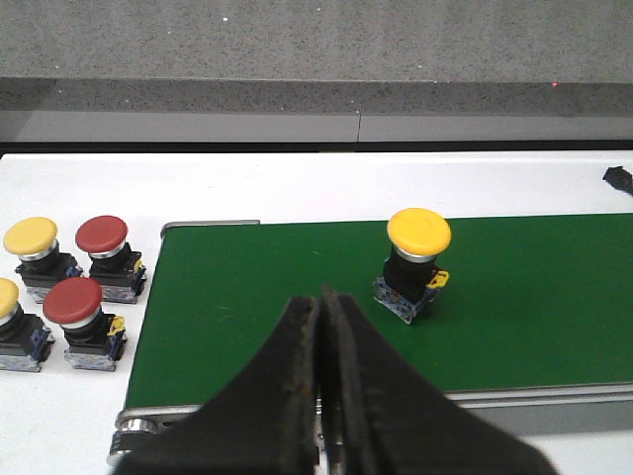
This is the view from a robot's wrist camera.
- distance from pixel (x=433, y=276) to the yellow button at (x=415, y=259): 28 mm
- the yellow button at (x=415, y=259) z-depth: 296 mm
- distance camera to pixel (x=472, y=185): 543 mm
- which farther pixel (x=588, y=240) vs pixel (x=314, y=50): pixel (x=314, y=50)
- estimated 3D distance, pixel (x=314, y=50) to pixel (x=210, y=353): 380 mm
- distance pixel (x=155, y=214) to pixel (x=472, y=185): 343 mm
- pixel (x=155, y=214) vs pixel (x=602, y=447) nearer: pixel (x=602, y=447)
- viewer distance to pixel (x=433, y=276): 317 mm
